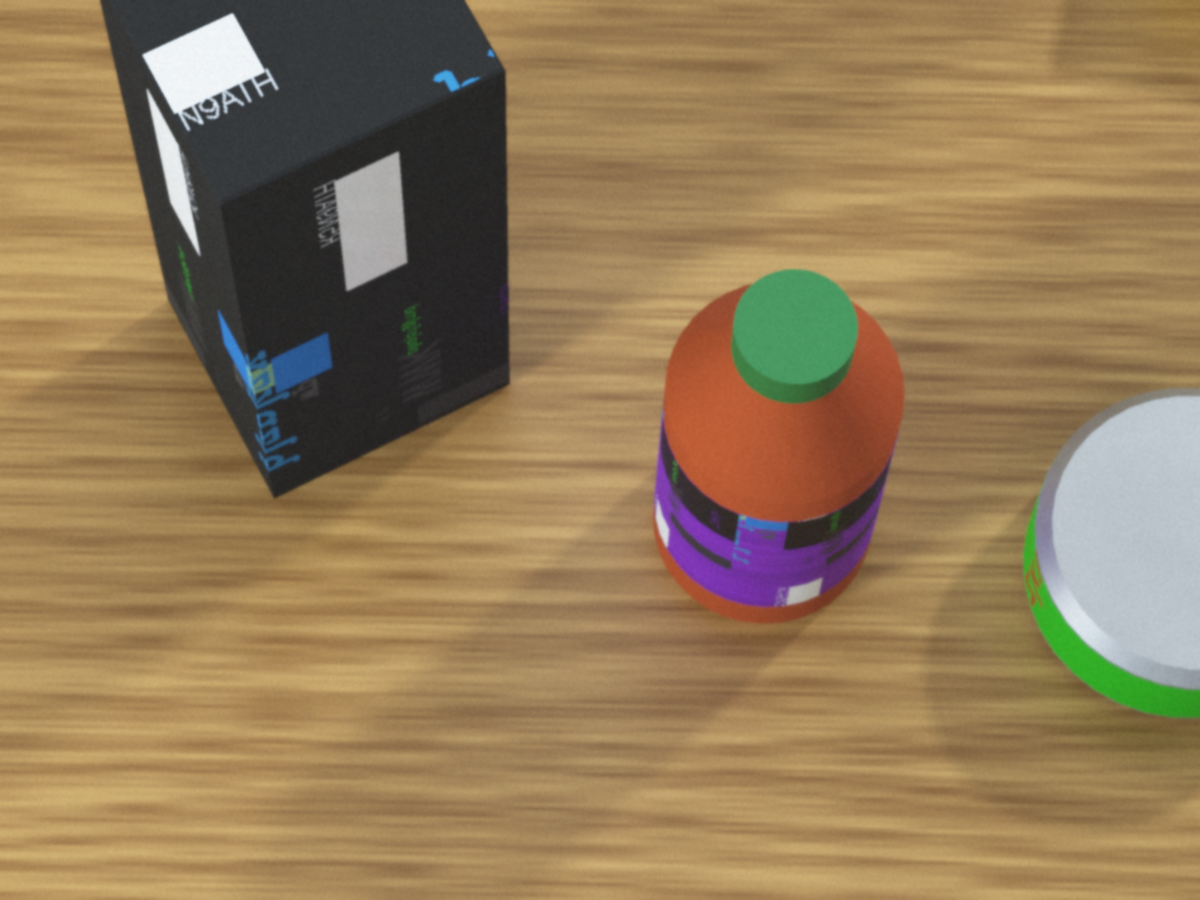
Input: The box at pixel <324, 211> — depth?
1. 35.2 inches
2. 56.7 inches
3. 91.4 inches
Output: 1
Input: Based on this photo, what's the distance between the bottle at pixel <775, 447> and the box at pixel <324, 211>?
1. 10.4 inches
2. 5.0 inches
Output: 2
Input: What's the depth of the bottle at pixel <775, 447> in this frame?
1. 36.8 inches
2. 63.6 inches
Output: 1
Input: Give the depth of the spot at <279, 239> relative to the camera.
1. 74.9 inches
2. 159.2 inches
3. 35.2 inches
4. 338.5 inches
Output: 3
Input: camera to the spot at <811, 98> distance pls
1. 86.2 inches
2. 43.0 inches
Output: 2
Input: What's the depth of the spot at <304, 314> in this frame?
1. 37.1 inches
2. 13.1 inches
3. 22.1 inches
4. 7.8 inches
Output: 1
